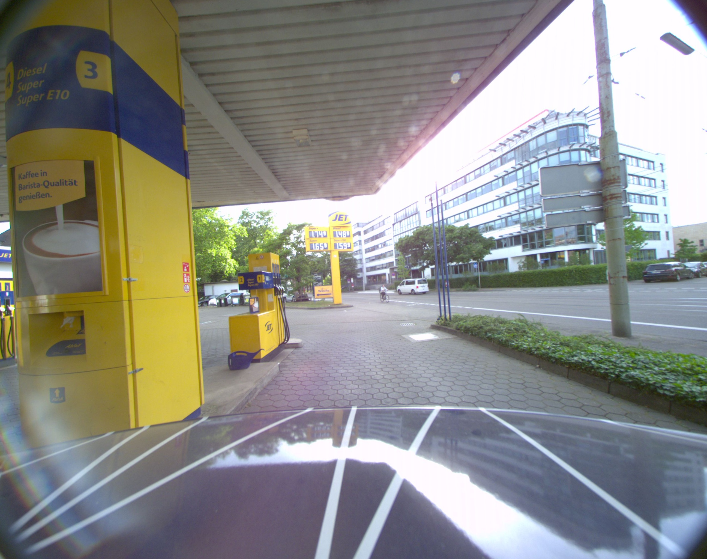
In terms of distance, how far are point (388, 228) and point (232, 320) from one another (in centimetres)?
5813

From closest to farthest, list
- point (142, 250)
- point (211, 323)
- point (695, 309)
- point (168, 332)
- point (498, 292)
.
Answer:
point (142, 250) → point (168, 332) → point (695, 309) → point (211, 323) → point (498, 292)

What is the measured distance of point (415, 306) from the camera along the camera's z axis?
18449mm

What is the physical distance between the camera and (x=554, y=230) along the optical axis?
6308 mm

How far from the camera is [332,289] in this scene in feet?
78.0

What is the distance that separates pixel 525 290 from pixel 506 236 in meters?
15.7

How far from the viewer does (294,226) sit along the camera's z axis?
26.7 m

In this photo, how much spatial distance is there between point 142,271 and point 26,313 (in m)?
0.69

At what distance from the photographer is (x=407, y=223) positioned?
2335 inches

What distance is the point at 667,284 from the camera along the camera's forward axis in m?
19.3

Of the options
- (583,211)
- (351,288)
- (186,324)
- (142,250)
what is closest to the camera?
(142,250)

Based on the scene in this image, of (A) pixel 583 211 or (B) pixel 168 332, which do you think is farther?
(A) pixel 583 211

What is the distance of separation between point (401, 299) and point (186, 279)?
23149 millimetres

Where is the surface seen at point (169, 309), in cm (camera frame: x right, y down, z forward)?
(-183, 27, 244)

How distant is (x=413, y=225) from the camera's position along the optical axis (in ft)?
188

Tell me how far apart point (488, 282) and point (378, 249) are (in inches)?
1781

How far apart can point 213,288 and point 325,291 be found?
842 inches

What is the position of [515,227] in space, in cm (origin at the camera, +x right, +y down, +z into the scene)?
(2332, -792, 3607)

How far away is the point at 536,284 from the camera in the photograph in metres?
26.3

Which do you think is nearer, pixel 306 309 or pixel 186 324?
pixel 186 324

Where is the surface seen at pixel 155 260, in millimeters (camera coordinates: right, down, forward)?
(-1860, -205, 2322)

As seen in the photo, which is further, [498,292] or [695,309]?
[498,292]

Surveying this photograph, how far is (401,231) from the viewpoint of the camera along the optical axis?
62.3m
